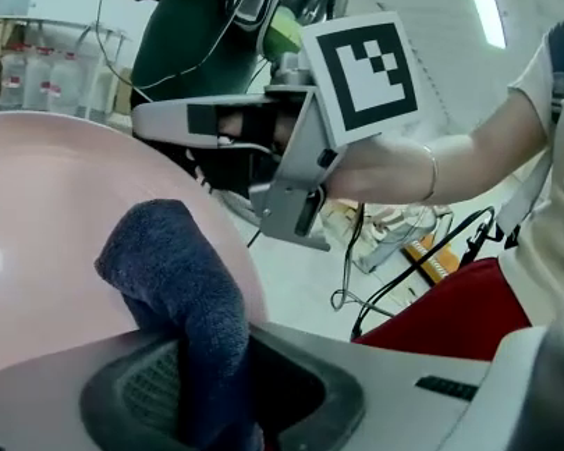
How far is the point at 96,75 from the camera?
37.36 inches

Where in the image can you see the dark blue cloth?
(178, 270)

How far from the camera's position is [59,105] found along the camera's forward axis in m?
0.91

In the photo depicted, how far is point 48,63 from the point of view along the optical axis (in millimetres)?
701

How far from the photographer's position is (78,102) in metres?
1.06
